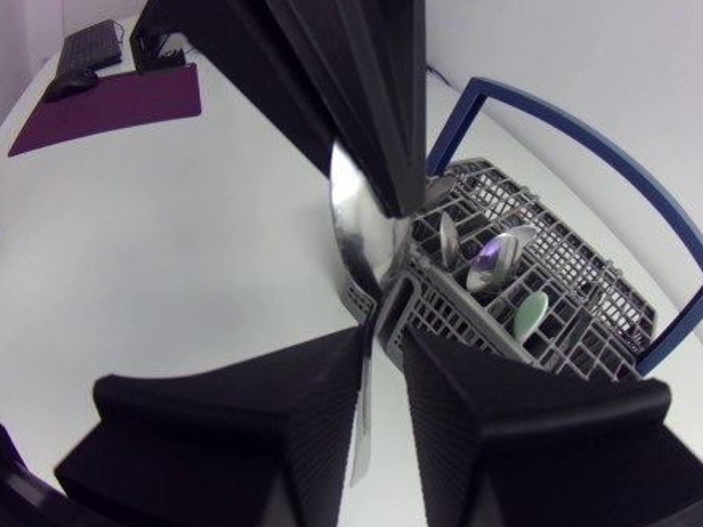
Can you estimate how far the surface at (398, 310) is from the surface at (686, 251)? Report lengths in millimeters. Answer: Approx. 512 millimeters
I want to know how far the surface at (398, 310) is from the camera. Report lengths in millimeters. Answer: Approx. 262 millimeters
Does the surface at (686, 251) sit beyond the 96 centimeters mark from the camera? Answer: No
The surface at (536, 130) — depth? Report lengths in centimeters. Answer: Approx. 61.3 centimeters
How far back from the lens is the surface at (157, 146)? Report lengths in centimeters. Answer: Approx. 42.6 centimeters
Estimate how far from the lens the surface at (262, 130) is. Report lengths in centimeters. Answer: Approx. 48.7 centimeters
